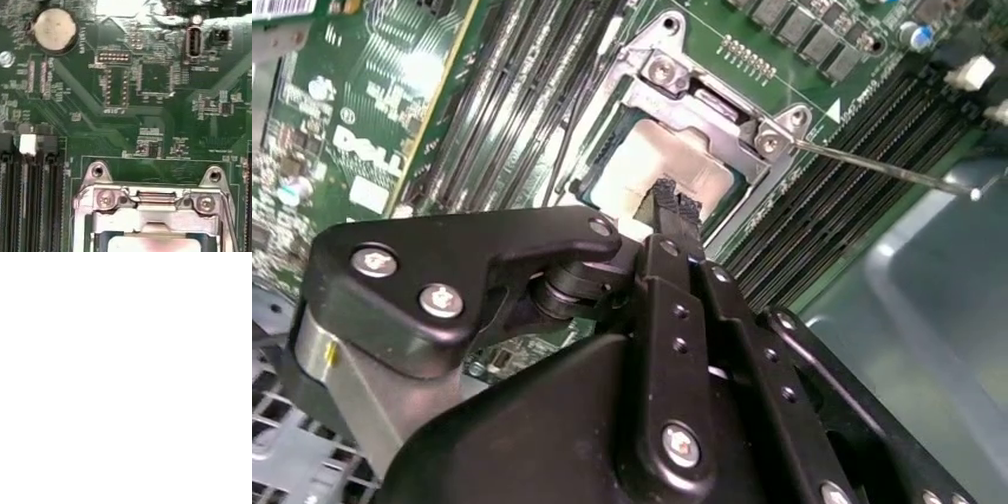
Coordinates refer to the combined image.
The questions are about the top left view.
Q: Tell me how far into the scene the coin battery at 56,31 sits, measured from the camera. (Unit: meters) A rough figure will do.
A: Close to 0.19 m.
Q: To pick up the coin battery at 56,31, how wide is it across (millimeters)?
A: 22 mm
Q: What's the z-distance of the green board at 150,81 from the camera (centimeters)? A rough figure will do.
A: Approximately 19 cm.
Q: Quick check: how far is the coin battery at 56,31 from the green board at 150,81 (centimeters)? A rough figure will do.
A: About 5 cm, straight-line.
